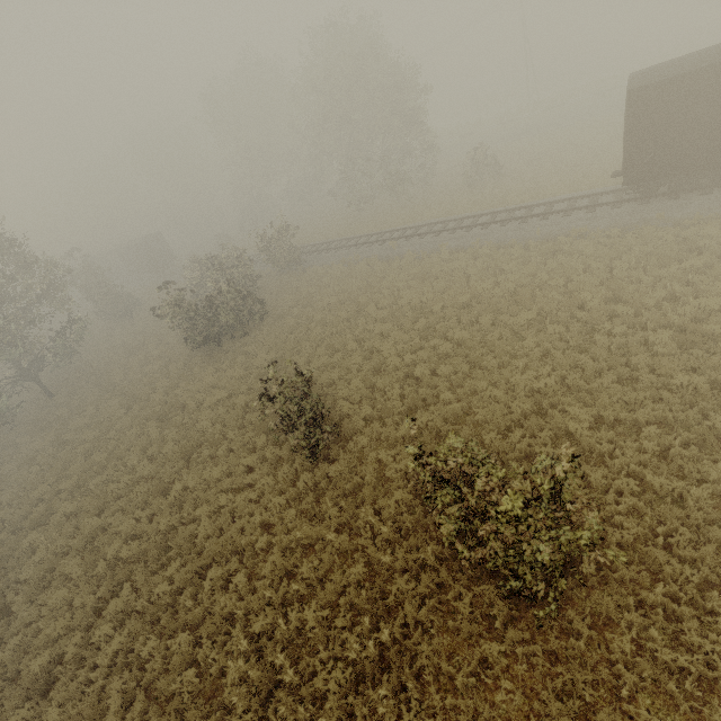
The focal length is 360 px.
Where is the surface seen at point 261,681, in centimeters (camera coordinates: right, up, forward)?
(-202, -658, 740)

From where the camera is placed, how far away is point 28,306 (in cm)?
2375

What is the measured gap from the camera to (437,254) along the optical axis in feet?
69.2

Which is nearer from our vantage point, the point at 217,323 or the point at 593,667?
the point at 593,667

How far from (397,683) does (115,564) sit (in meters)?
10.2

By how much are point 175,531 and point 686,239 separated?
70.6ft

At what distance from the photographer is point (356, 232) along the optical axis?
3102cm

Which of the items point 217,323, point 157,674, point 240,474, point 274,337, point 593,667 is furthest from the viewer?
point 217,323

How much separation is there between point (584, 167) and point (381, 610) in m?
27.5

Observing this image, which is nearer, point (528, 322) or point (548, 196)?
point (528, 322)

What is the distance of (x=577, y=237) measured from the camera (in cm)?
1719

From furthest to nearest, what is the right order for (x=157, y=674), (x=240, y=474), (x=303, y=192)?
(x=303, y=192) → (x=240, y=474) → (x=157, y=674)

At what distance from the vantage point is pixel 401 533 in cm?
899

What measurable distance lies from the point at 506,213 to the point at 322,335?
13366 mm

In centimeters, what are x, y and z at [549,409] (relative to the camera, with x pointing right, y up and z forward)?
(527, -137, 1007)

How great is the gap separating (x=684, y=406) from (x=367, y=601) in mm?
9114

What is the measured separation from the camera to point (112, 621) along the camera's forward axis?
9.86 meters

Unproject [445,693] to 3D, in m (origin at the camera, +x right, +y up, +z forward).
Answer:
(1.55, -6.06, 6.56)

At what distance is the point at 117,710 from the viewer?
7.96m

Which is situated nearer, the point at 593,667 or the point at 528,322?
the point at 593,667

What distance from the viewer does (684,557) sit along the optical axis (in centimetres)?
671

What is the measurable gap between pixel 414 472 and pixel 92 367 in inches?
1105
